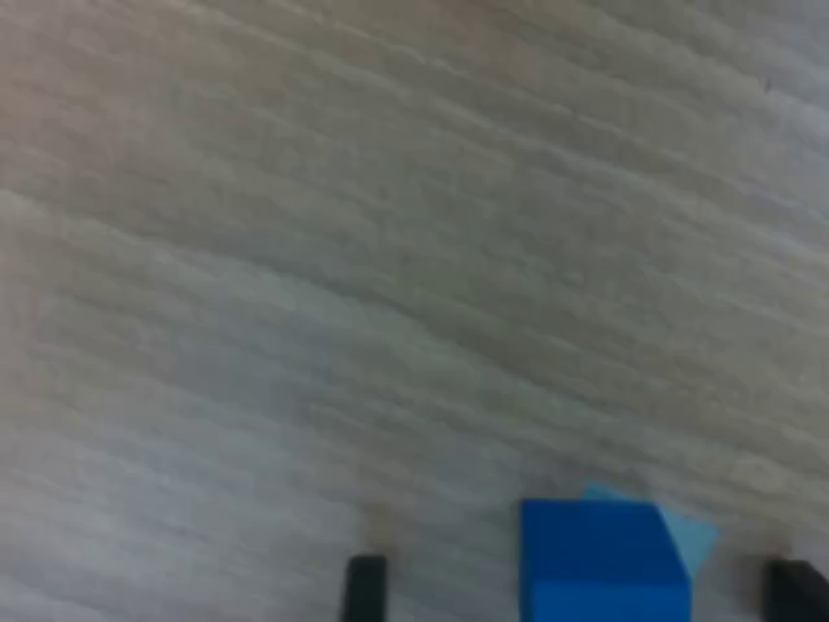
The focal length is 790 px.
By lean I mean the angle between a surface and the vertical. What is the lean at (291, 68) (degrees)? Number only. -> 90
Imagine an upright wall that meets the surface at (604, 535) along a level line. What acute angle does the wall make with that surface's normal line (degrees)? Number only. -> 89
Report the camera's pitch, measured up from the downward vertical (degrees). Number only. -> 17
